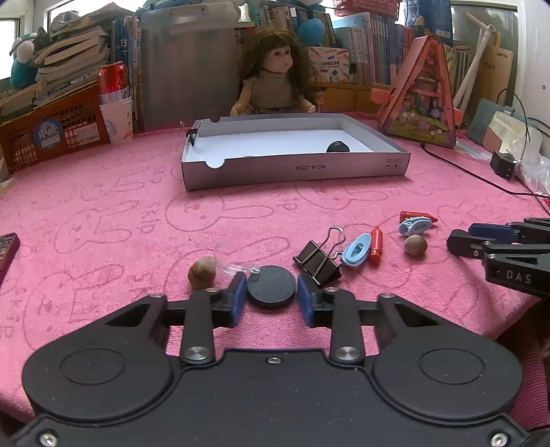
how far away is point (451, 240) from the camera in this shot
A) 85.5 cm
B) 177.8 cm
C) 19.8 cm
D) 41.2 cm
C
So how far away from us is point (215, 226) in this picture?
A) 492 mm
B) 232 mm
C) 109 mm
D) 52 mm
B
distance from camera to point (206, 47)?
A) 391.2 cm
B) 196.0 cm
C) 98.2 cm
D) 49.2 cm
D
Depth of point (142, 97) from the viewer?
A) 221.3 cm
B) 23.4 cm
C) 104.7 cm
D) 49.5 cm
D
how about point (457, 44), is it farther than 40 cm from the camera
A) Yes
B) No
A
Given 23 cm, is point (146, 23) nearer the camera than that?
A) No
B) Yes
A
